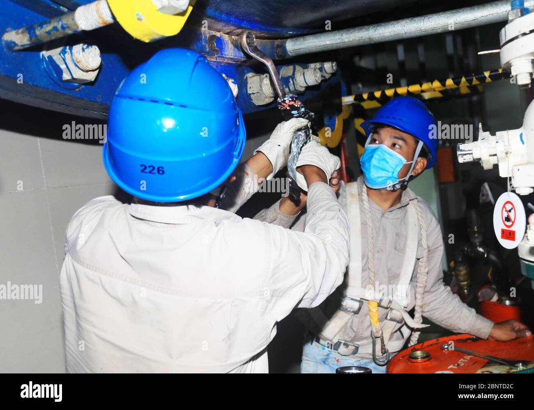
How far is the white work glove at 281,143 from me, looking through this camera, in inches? Its depth is about 52.0 inches.
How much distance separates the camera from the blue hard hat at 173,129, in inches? The camera is 41.4 inches from the blue hard hat at 173,129.
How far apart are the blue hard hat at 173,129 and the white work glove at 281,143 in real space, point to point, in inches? I get 13.0 inches.
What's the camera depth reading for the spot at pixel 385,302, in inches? It's about 61.3 inches away.
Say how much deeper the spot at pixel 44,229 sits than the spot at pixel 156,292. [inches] Roughly 13.4 inches.
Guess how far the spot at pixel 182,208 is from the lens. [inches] I'd estimate 42.4 inches.
